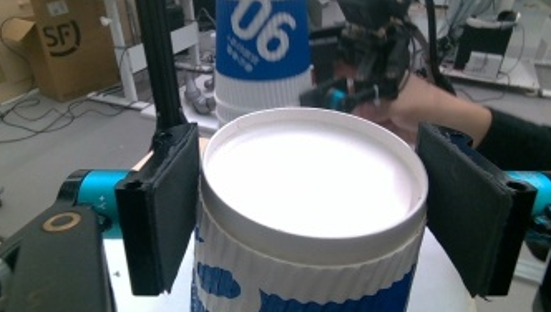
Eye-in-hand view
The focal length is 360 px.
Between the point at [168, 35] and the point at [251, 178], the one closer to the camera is the point at [251, 178].
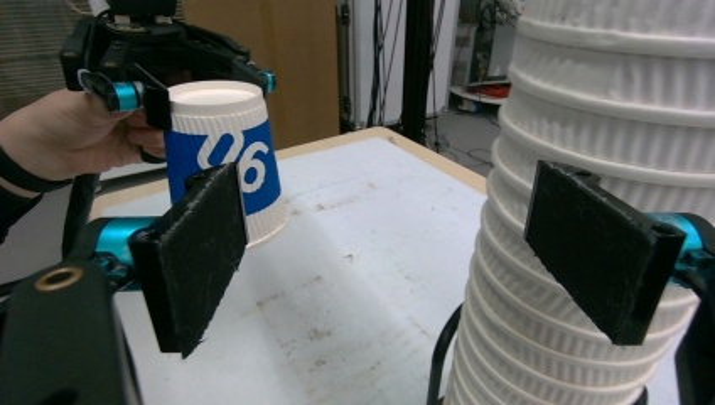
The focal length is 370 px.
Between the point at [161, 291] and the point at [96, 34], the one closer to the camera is the point at [161, 291].
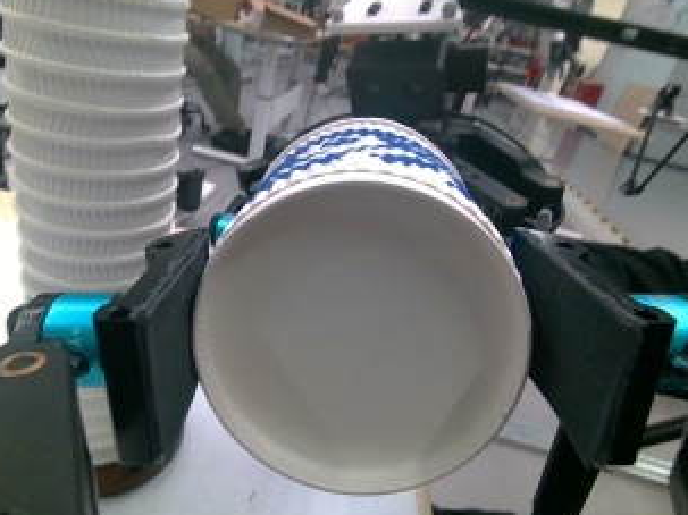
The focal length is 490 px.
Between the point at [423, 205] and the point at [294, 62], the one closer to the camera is the point at [423, 205].
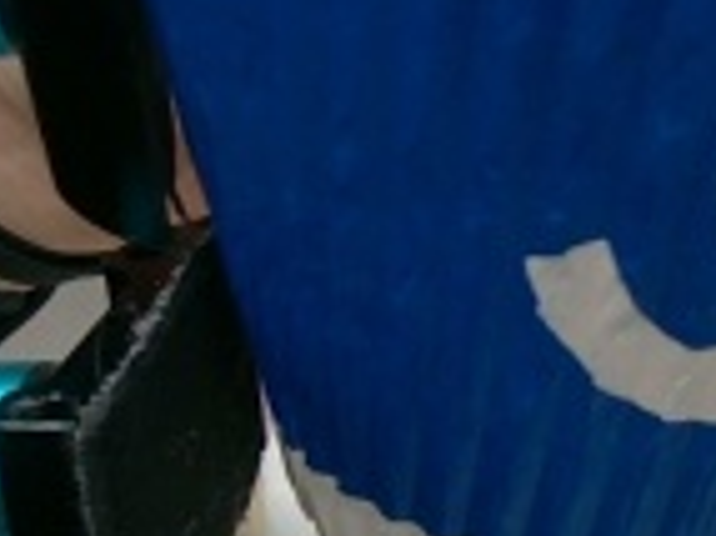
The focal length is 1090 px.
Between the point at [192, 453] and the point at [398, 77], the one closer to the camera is the point at [398, 77].
